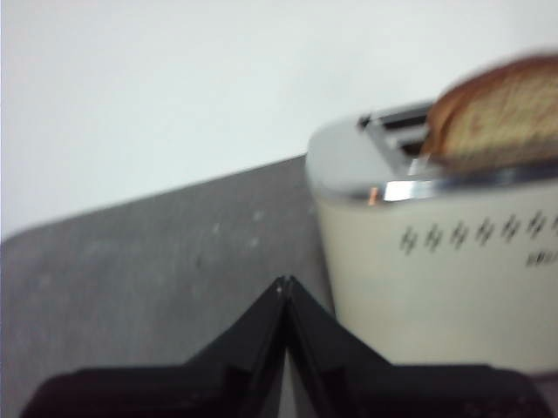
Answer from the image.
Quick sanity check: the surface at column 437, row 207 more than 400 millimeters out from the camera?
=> no
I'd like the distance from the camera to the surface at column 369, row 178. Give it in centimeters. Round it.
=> 22 centimeters
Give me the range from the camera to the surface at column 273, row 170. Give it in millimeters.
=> 733 millimeters
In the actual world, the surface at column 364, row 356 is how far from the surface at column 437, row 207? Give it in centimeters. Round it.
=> 14 centimeters
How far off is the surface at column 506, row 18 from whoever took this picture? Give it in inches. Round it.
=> 29 inches
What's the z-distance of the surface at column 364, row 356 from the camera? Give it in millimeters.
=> 81 millimeters
